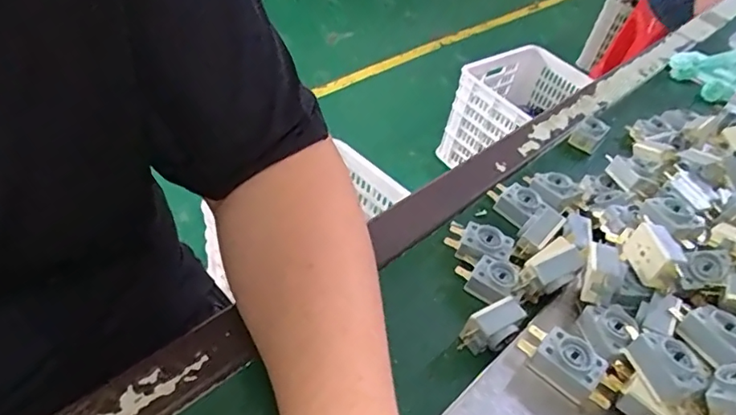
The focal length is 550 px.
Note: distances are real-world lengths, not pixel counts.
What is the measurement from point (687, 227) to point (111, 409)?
38.4 cm

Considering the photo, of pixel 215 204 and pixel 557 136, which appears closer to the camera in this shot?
pixel 215 204

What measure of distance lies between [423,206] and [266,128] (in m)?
0.254

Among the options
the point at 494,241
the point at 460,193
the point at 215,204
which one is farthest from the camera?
the point at 460,193

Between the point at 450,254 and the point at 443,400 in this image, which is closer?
the point at 443,400

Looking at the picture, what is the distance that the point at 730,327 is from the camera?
0.323 metres

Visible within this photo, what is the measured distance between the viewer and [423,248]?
423mm

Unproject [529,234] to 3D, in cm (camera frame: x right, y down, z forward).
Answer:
(12.7, 2.1, 43.2)

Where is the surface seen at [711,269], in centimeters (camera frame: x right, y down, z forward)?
(22.5, 4.0, 36.2)

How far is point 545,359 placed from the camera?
0.320 meters

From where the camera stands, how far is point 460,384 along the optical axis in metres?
0.342

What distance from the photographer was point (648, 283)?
0.361m

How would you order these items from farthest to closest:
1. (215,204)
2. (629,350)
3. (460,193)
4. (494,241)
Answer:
(460,193) → (494,241) → (215,204) → (629,350)

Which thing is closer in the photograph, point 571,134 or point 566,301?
point 566,301

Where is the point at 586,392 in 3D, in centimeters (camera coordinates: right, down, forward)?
(12.2, 10.3, 30.9)

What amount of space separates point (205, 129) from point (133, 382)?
14.5cm

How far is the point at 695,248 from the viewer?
0.381m

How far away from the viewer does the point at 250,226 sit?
309mm

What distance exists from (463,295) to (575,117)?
0.309m

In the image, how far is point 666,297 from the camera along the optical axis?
0.358m

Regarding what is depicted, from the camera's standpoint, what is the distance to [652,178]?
46.8 centimetres

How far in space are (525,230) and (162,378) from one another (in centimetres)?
28.2

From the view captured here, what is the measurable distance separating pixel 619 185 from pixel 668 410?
224mm
